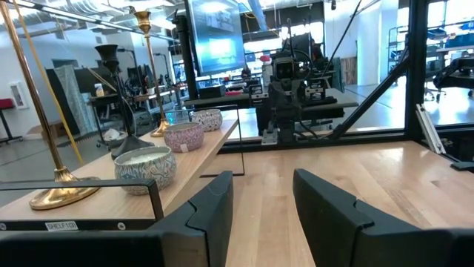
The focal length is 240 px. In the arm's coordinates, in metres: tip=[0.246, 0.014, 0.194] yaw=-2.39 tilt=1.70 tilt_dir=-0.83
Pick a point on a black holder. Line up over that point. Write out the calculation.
Black holder: at (132, 144)
Going straight down, the gripper lands: below the image
Error right in the image ≈ -0.190 m
Error up in the image ≈ 0.269 m
Image right, in the arm's axes = (cos(yaw), sin(yaw)) = (cos(-2.39), sin(-2.39)) = (-0.731, -0.683)
Image up, in the arm's axes = (-sin(yaw), cos(yaw)) = (0.683, -0.731)
Move = error right × image right + error up × image up = -0.190 × (-0.731, -0.683) + 0.269 × (0.683, -0.731) = (0.323, -0.067) m
New position = tip + move = (0.246, 0.014) + (0.323, -0.067) = (0.569, -0.053) m
Length of the move = √(0.323² + (-0.067)²) = 0.330 m
Lined up already (within 0.02 m)? 0.330 ≥ 0.02, so no
